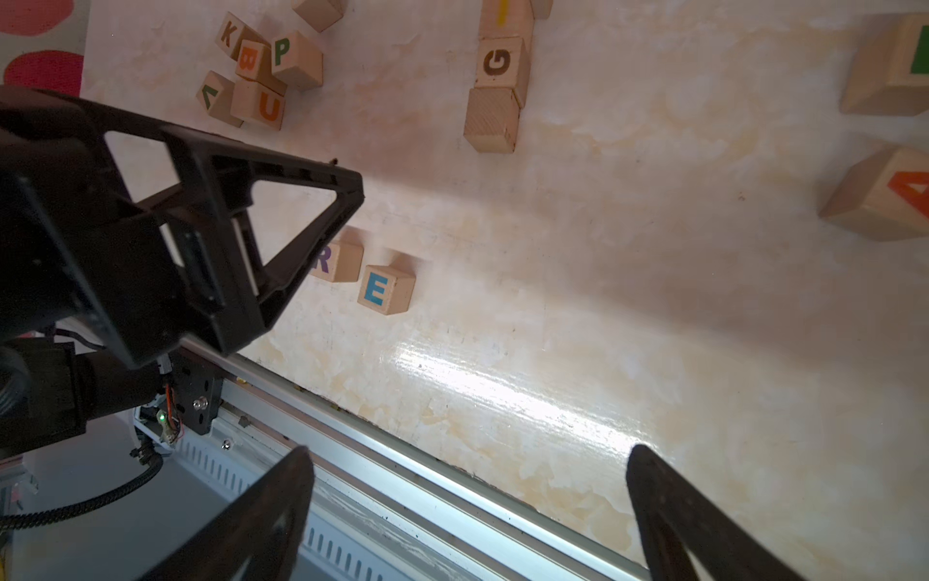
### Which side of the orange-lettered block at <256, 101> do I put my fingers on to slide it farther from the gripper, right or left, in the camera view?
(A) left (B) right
(B) right

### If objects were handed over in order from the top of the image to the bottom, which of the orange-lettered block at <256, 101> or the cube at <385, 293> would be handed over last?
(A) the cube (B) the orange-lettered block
(A) the cube

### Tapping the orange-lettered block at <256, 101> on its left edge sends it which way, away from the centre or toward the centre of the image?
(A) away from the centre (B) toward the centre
(B) toward the centre

